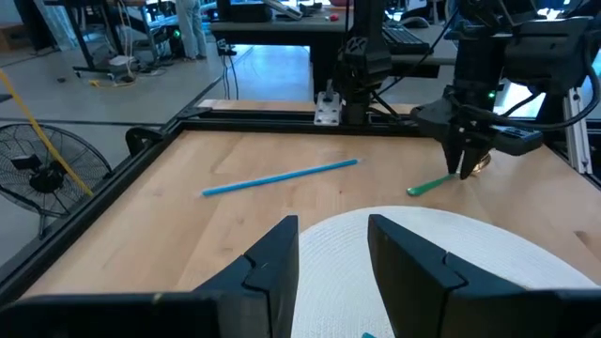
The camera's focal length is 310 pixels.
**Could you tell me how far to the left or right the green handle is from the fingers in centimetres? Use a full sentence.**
Relative to the jaws, the side-to-side position of the green handle is 15.7 cm to the right.

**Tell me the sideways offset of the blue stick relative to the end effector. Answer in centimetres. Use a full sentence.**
To be in line with the blue stick, the fingertips should slide 15.0 cm to the left.

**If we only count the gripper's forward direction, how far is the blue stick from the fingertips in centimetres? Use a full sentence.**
The remaining forward travel before the fingers are even with the blue stick is 32.6 cm.

